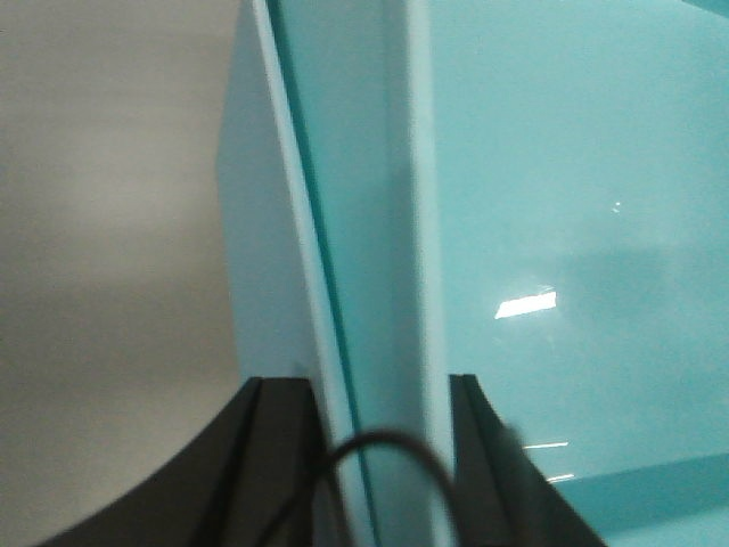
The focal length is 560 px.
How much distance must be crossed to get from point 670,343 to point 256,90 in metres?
0.202

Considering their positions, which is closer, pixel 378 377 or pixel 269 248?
pixel 378 377

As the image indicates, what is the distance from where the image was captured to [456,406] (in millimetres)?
90

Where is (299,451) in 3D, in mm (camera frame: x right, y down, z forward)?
(-8, 30, 84)

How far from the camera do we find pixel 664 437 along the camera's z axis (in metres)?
0.233

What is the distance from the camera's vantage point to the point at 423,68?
85 millimetres

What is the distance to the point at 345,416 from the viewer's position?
10.3 cm

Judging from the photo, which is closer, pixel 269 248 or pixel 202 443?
pixel 202 443

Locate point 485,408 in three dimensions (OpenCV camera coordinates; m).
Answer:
(0.021, 0.025, 0.090)

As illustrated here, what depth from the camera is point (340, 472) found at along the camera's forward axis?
0.338 ft

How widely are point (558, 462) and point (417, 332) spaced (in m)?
0.153

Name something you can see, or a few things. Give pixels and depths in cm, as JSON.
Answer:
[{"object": "blue bins", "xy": [547, 228], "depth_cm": 20.9}]

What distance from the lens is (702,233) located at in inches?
9.90

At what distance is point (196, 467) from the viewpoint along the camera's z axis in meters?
0.075

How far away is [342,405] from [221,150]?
19.6cm

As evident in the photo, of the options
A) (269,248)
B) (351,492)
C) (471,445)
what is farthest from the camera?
(269,248)

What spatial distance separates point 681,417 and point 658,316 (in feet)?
0.140

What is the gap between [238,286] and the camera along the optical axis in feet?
0.859
